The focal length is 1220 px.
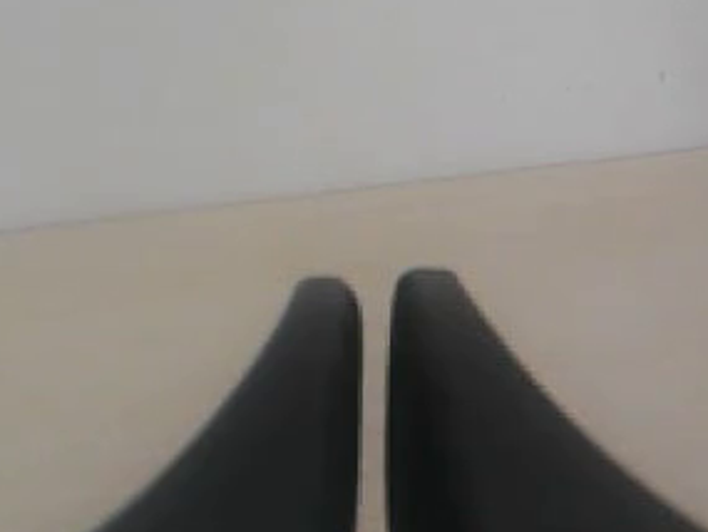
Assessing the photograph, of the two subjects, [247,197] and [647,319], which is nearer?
[647,319]

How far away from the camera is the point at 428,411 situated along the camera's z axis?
3.58 inches

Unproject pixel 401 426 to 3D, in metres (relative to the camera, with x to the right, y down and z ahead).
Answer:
(0.004, 0.013, 0.105)

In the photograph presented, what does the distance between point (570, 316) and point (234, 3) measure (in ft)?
0.834

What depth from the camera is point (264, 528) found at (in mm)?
74

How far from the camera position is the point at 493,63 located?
2.224 ft

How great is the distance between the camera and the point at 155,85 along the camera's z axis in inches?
27.08

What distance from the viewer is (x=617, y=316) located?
0.558 meters

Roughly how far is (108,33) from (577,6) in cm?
26.2

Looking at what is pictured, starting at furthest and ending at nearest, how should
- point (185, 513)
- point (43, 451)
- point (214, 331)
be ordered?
point (214, 331), point (43, 451), point (185, 513)

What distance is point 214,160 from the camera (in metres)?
0.711

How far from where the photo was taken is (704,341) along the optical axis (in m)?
0.531

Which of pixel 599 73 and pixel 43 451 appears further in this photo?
pixel 599 73

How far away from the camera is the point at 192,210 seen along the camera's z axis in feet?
2.364

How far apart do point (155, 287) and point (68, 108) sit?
0.128 metres

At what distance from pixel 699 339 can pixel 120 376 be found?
25.8 centimetres

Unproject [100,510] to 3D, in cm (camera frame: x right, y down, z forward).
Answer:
(-9.6, 9.2, 48.8)

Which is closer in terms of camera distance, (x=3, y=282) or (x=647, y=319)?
(x=647, y=319)

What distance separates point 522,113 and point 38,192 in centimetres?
28.7

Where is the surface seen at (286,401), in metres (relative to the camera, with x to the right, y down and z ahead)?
(-0.005, 0.010, 0.091)

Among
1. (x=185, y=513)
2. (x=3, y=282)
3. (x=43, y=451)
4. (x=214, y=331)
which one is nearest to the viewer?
(x=185, y=513)

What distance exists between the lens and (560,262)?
1.996 feet

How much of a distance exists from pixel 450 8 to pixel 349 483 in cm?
60.5
